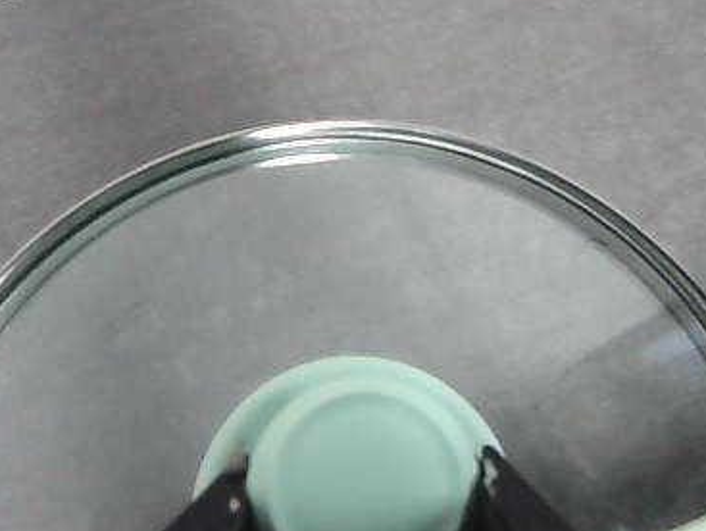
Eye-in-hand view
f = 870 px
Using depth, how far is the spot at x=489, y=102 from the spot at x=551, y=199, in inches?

Best guess: 11.5 inches.

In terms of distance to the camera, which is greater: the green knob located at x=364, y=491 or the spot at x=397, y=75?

the spot at x=397, y=75

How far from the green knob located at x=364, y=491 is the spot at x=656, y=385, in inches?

12.1 inches

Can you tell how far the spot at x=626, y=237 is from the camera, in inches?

About 6.7 inches.

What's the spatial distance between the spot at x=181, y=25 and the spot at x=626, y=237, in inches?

Roughly 13.7 inches in a straight line.

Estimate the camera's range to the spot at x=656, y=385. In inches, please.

Around 15.1 inches.

